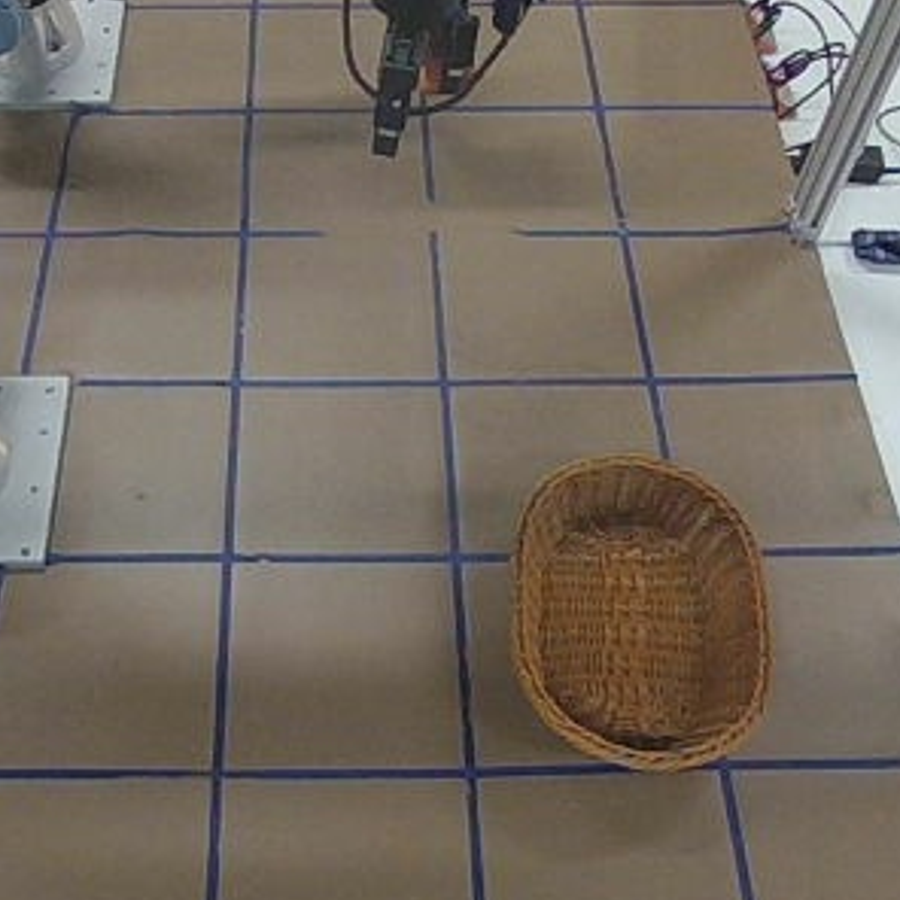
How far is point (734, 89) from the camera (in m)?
1.56
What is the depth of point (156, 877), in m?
1.02
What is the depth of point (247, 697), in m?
1.10
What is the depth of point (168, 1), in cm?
167.1
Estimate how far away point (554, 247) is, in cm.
140.5
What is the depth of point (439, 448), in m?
1.26
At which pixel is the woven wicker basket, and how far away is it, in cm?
(643, 612), 112.6 cm
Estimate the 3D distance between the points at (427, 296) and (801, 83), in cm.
76.0
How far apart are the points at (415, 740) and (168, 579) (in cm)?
31.0
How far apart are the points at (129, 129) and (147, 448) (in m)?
0.55
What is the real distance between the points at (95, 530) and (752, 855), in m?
0.73
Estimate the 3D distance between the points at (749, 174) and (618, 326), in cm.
33.1
